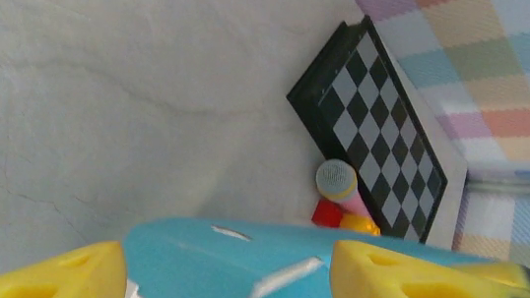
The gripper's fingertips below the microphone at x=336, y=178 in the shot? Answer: Yes.
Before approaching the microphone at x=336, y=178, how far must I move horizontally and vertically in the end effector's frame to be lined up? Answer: Move the gripper 14.1 centimetres to the right and 21.3 centimetres down.
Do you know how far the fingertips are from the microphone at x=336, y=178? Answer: Around 42.1 centimetres, I'd say.
